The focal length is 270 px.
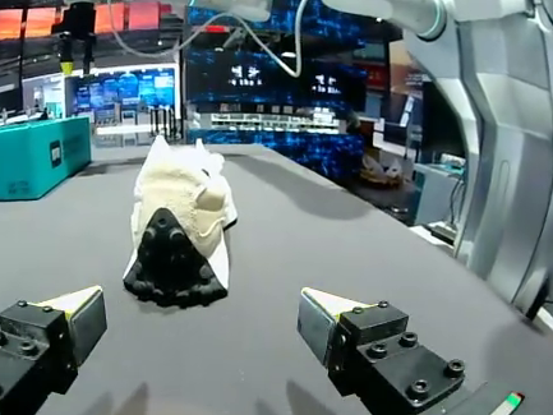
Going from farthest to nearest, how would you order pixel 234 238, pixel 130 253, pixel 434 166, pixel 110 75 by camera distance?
pixel 110 75 → pixel 434 166 → pixel 234 238 → pixel 130 253

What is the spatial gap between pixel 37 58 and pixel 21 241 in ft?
19.22

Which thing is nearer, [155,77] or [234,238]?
[234,238]

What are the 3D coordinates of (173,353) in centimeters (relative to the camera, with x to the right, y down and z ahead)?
(-6.4, 9.9, 15.3)

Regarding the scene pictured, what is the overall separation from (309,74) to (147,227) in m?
2.70

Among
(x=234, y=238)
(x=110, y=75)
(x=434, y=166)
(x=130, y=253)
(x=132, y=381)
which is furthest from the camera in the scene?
(x=110, y=75)

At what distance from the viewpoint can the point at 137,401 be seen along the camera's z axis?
110mm

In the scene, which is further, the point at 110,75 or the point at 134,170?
the point at 110,75

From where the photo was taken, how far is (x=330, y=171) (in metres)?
3.00

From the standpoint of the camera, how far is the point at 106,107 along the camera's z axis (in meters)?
4.19

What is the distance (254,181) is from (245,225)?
0.702ft

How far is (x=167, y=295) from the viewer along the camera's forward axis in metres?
0.19

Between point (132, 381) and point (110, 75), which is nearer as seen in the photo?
point (132, 381)

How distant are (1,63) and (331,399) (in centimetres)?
662.0

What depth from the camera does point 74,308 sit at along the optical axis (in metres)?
0.07

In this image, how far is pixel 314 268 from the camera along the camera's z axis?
0.27 metres

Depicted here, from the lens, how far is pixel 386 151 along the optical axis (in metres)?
4.07

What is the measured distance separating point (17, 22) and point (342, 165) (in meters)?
6.57

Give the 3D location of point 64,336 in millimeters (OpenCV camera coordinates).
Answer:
(-61, 41, 56)

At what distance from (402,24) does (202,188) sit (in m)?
0.56

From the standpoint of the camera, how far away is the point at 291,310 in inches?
8.32

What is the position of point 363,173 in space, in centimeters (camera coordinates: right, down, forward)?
(122.5, -45.8, 362.0)

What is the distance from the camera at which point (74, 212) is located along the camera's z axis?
0.33 metres
